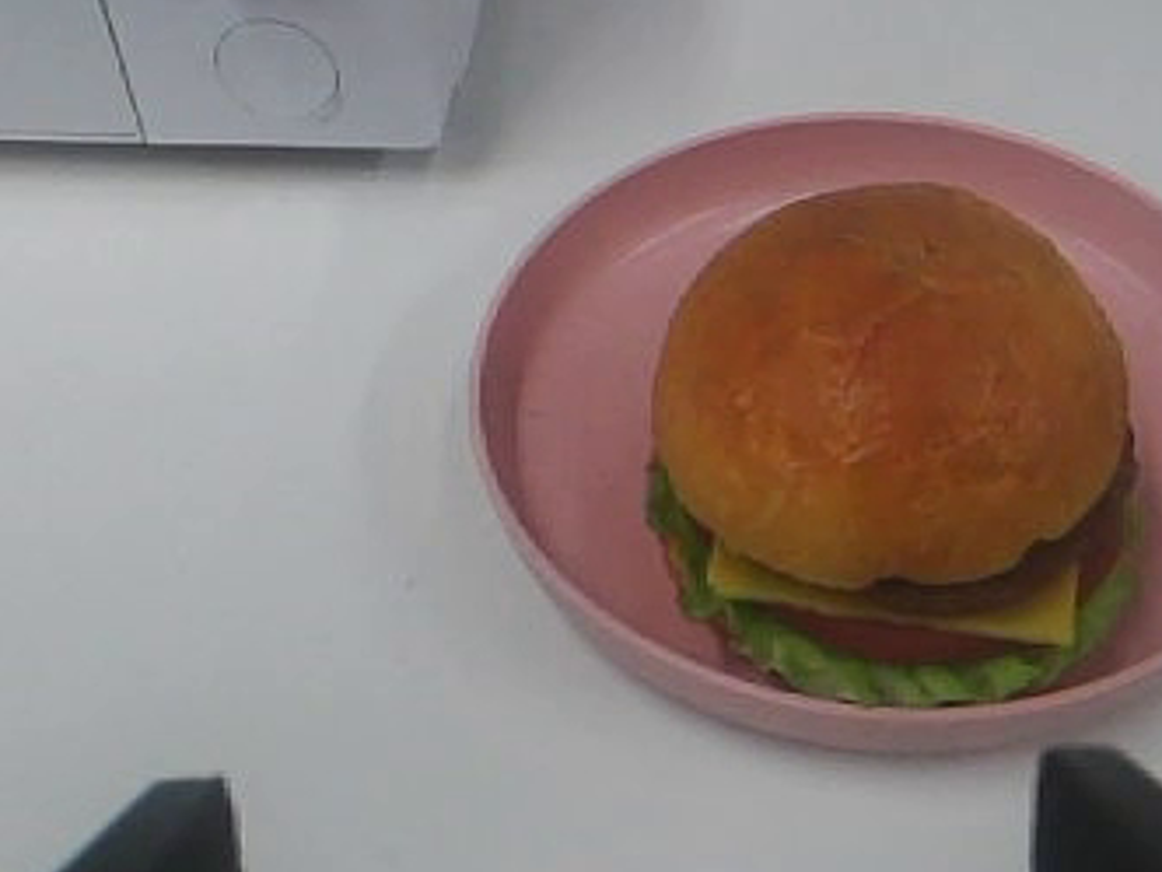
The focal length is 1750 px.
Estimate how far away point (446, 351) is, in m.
0.49
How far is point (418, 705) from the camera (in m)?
0.42
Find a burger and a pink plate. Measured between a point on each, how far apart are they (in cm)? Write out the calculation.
Burger: pixel (887, 499), depth ≈ 34.9 cm
Pink plate: pixel (579, 323), depth ≈ 48.4 cm
Gap across the image ≈ 7.7 cm
Depth gap = 48.4 − 34.9 = 13.5 cm
Distance = √(gap across the image² + depth gap²) = √(7.7² + 13.5²) = 15.5 cm
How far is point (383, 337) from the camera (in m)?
0.50
